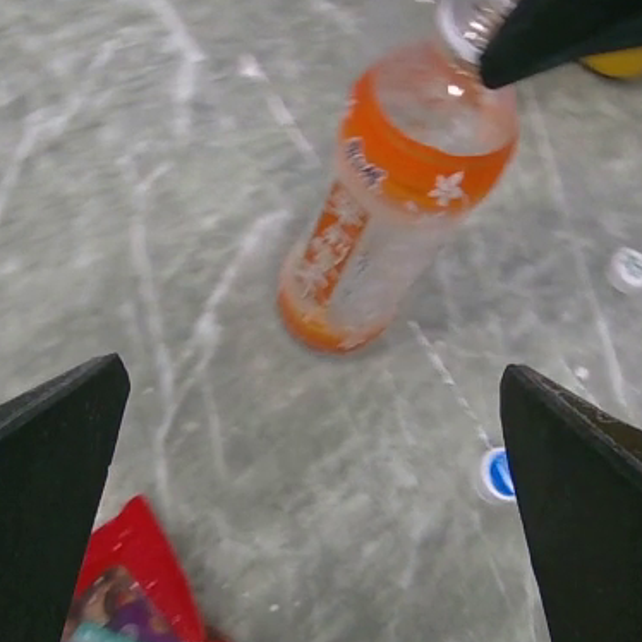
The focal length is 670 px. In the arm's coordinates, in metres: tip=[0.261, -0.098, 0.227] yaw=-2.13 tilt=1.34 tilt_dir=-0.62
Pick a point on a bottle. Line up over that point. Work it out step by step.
Bottle: pixel (428, 138)
Where the gripper would land: (222, 515)
Gap right in the image ≈ 0.045 m
Gap up in the image ≈ 0.100 m
Image right, in the arm's axes = (cos(yaw), sin(yaw)) = (cos(-2.13), sin(-2.13)) = (-0.531, -0.848)
Image up, in the arm's axes = (-sin(yaw), cos(yaw)) = (0.848, -0.531)
Move = gap right · image right + gap up · image up = 0.045 · (-0.531, -0.848) + 0.100 · (0.848, -0.531) = (0.061, -0.091) m
Target = tip + move = (0.261, -0.098) + (0.061, -0.091) = (0.322, -0.189) m
Distance to move = √(0.061² + (-0.091)²) = 0.110 m
Already lined up (within 0.02 m)? 0.110 ≥ 0.02, so no
